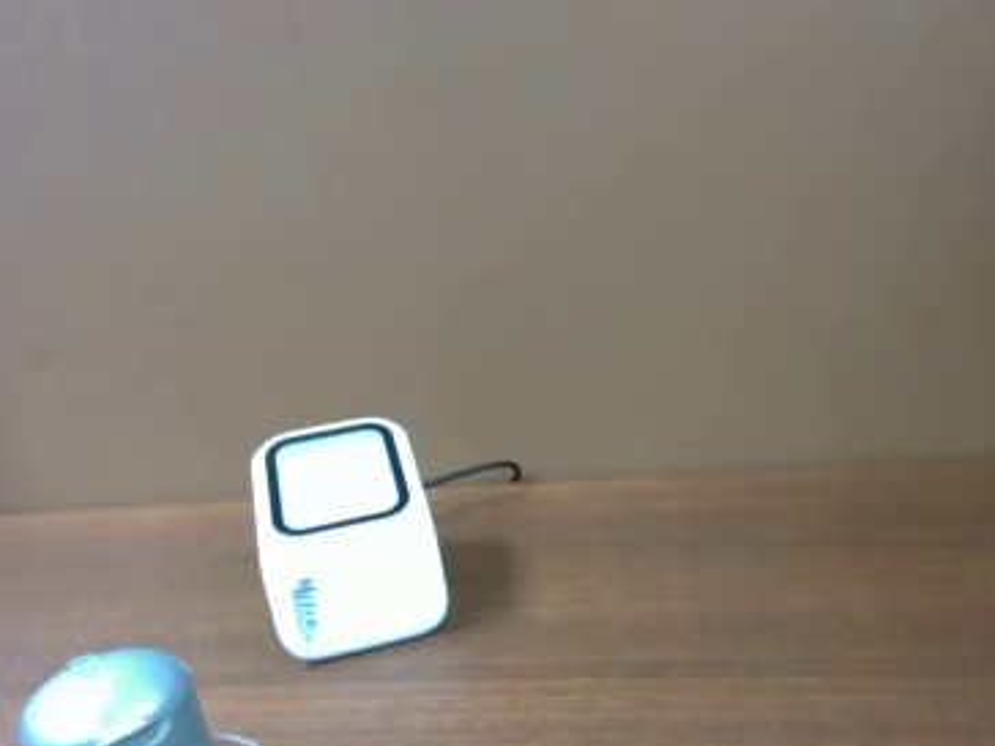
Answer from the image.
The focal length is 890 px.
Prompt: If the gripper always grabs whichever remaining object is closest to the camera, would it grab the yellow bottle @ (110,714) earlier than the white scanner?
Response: Yes.

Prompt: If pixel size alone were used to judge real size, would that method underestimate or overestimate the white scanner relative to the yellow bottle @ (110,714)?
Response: Underestimate.

